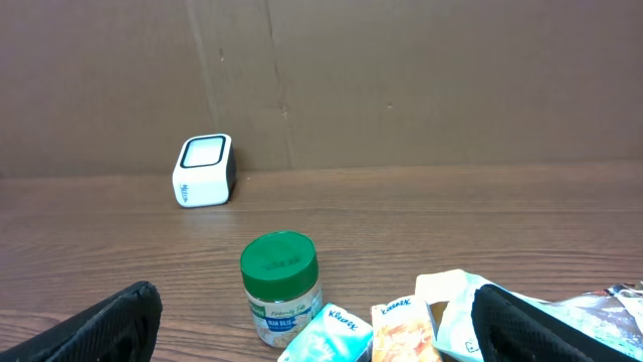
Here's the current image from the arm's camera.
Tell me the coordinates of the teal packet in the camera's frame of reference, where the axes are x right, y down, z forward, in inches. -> (0.6, 5.0, 10.3)
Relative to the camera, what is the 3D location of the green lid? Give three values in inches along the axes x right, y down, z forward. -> (-1.2, 2.8, 10.1)
